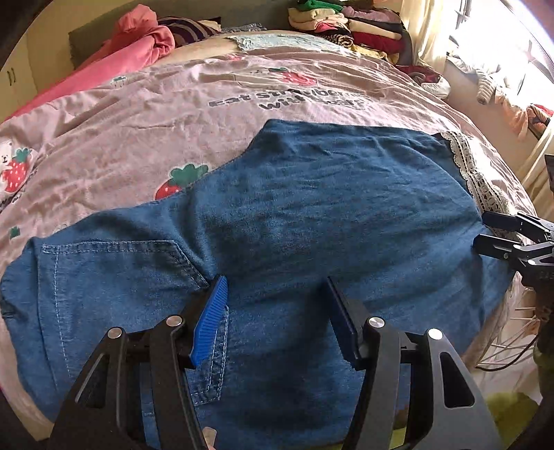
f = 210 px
**Which would the camera see as farther away: the spot at (246, 273) or the spot at (130, 119)?**
the spot at (130, 119)

**What distance is the spot at (318, 104) from the camera at?**
24.1 centimetres

**how far apart the spot at (318, 104) and the spot at (299, 395)**
29.6 centimetres

**depth from camera for the spot at (299, 395)**
8.2 centimetres

**What's the straight distance from the spot at (130, 119) over to the spot at (316, 282)?**
30.5 centimetres

